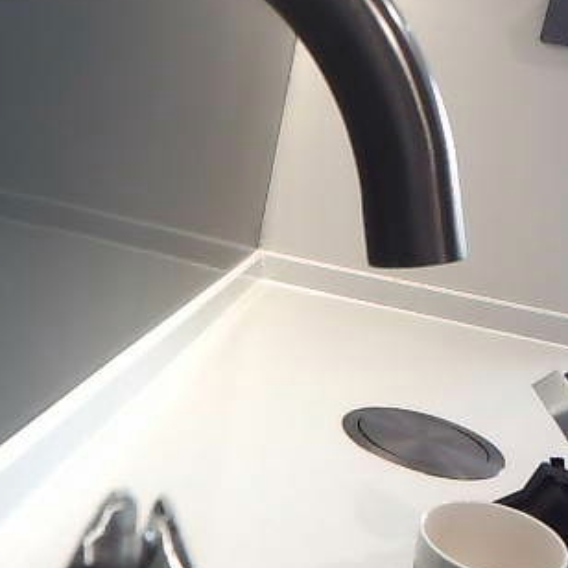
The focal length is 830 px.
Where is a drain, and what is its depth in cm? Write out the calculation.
Position in the image: (417, 441)
Edge pixels: (346, 417), (500, 468)
Apparent size = sqrt((500 - 346)**2 + (468 - 417)**2) = 162 px
Physical size ~ 16.1 cm
Depth = focal length * physical size / apparent size = 830 * 16.1 / 162 = 82.5 cm
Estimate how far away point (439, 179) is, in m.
0.203
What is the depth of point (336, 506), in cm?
71.1
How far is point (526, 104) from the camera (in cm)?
129.8
